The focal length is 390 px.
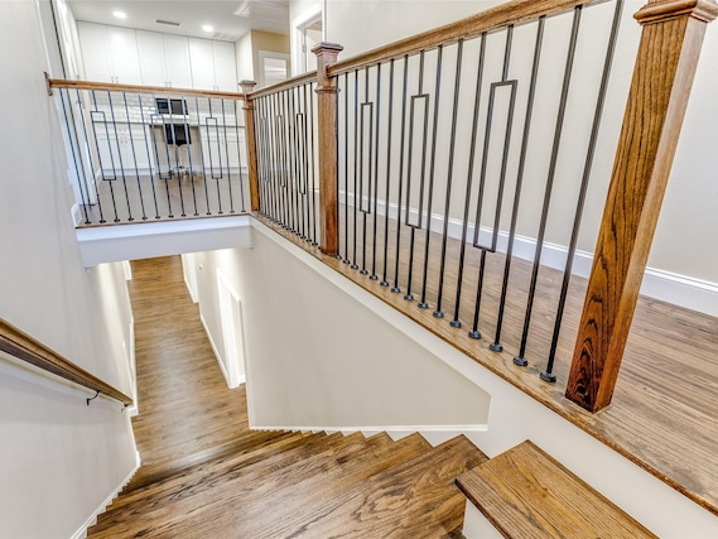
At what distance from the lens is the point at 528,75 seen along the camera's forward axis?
209 cm

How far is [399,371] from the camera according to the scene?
5.84ft

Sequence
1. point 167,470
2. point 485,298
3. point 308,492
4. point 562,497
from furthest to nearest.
point 167,470 > point 485,298 > point 308,492 > point 562,497

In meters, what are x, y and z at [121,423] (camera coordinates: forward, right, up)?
(3.16, -1.90, -1.23)

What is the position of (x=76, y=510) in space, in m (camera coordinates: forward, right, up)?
(1.76, -1.26, -1.07)

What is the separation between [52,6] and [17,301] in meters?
3.50

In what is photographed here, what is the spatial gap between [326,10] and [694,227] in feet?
11.6

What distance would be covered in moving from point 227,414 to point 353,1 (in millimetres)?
4715

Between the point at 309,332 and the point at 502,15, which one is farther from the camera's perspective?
the point at 309,332

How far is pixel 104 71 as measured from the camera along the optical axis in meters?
6.37

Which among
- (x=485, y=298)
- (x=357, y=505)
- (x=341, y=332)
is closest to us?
(x=357, y=505)

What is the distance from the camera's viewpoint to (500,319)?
3.94 feet

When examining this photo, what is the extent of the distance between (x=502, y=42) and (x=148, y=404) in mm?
5442

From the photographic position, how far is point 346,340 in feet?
7.17

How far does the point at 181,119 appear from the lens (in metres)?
6.79

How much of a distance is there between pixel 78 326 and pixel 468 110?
2.70 metres

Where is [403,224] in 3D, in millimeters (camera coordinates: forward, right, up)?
(3011, 340, 347)

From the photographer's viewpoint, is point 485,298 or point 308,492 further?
point 485,298

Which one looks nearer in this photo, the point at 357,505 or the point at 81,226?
the point at 357,505

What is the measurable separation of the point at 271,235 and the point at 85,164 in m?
2.67

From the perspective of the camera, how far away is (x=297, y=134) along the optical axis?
8.18ft

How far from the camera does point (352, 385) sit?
7.27ft

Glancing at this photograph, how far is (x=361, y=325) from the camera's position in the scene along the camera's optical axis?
200 cm
